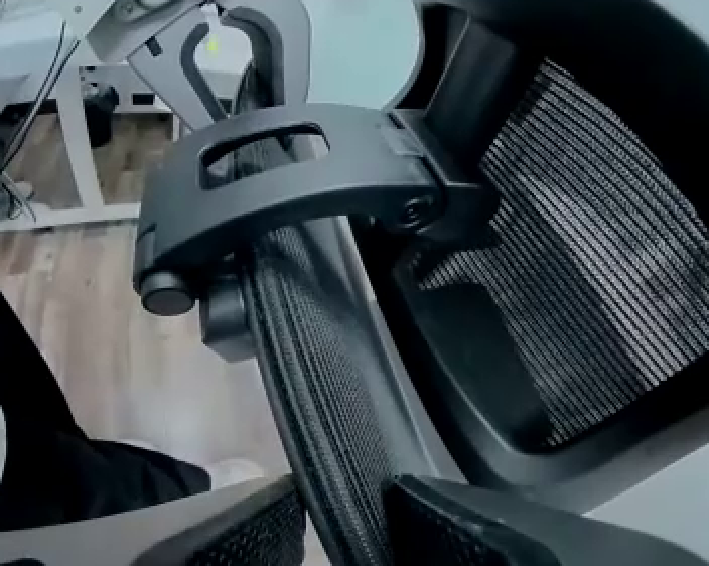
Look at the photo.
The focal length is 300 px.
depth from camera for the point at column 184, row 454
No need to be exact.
~66 centimetres
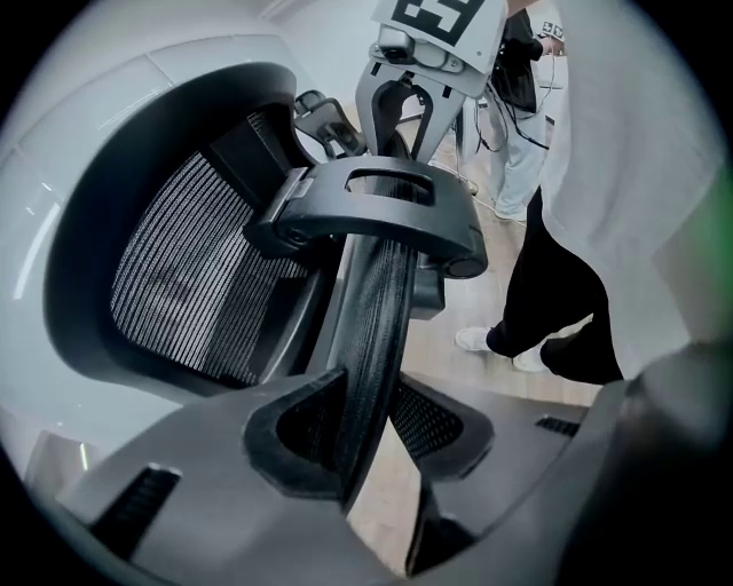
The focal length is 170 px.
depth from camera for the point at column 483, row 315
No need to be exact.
~75 centimetres
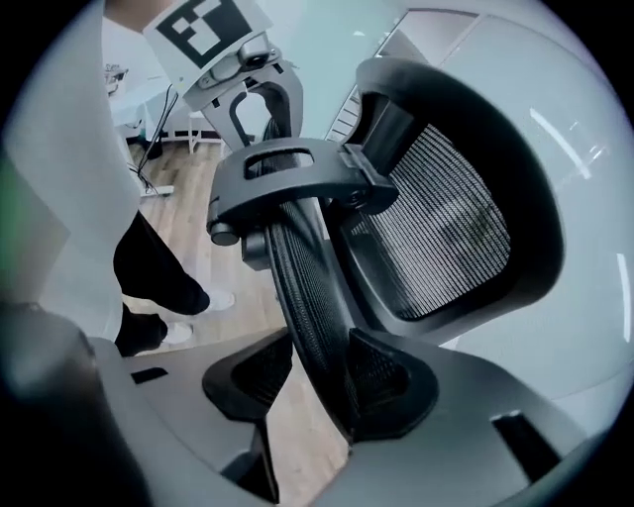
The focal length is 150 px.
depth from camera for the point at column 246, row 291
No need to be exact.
~80 centimetres
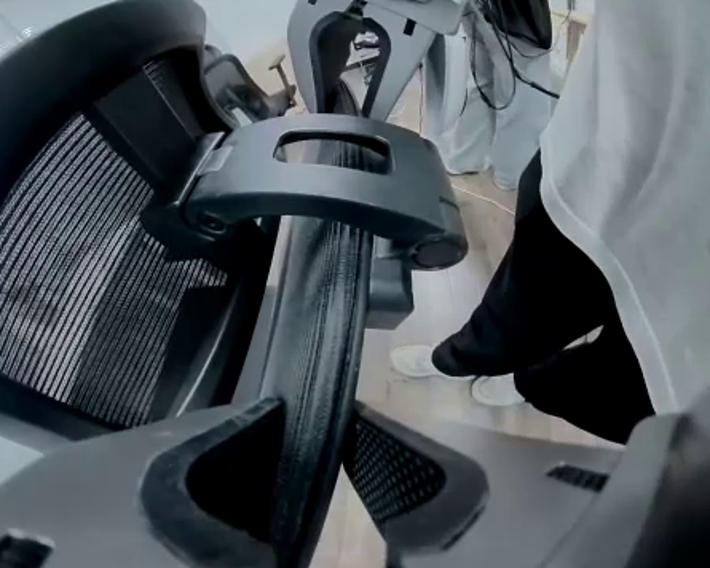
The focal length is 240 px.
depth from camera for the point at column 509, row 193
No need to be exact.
~107 centimetres
